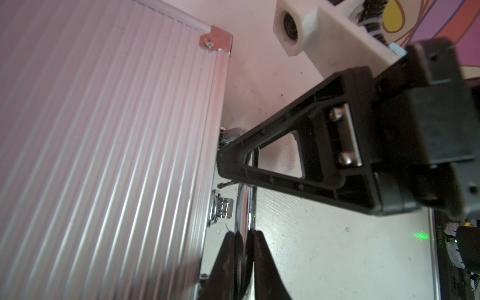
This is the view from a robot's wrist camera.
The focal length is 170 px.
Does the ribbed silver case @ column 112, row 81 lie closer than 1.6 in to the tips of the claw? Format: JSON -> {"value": false}
